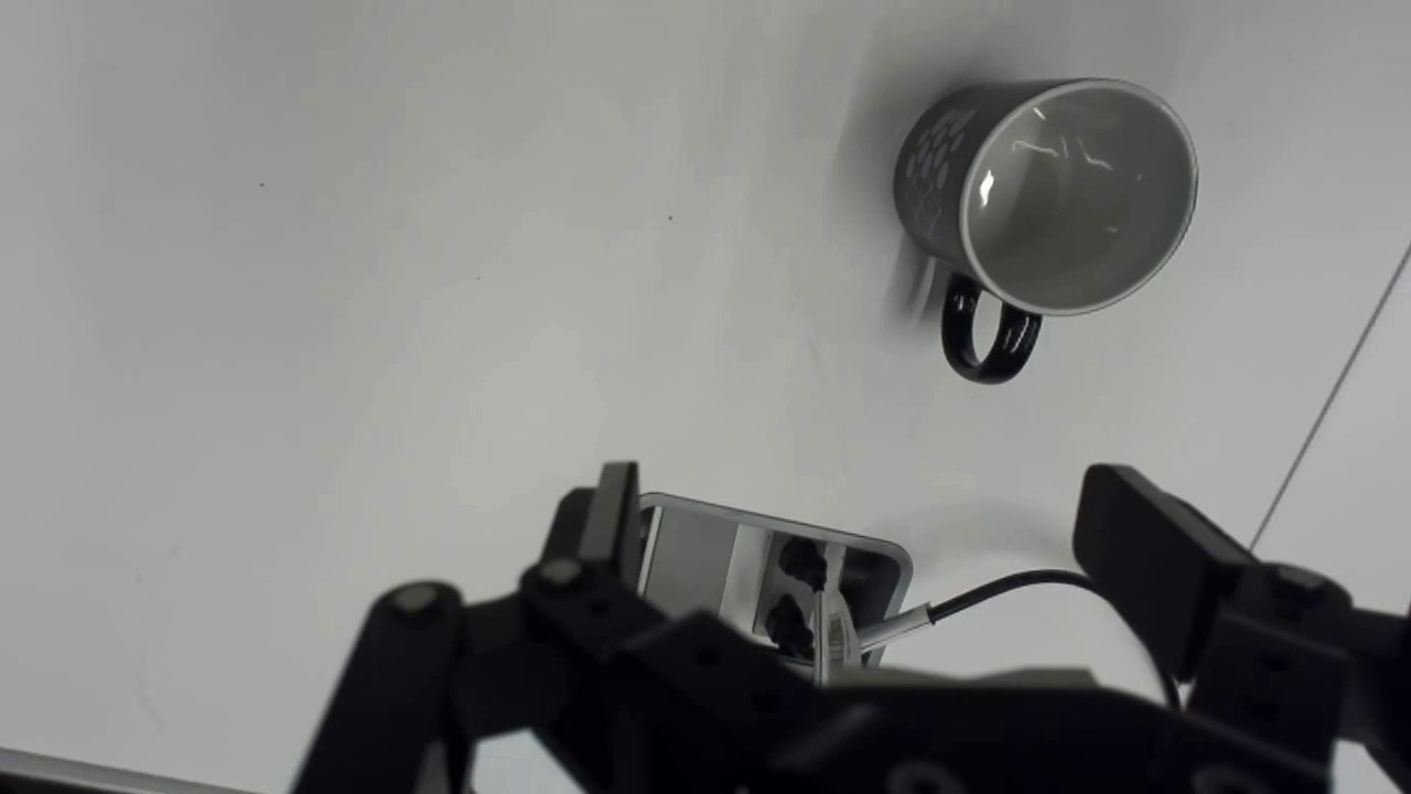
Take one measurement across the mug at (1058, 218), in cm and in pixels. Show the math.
Actual size: about 9.2 cm
Opposite edges: (1013, 83), (1090, 311)
Size in pixels = sqrt((1090 - 1013)^2 + (311 - 83)^2) = 241 px
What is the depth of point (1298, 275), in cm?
39.4
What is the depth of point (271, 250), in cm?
39.0
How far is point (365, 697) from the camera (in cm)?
9.1
